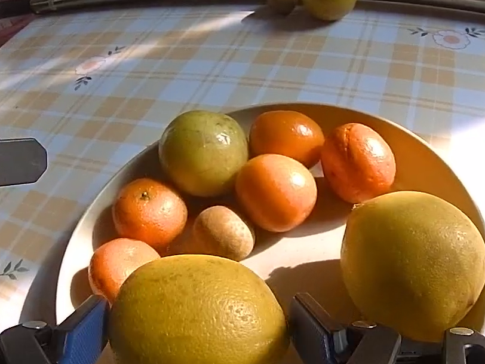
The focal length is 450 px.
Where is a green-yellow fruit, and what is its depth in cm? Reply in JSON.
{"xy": [195, 327], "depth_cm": 11.2}
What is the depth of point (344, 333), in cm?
9.6
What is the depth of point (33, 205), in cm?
29.1
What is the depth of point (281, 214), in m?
0.203
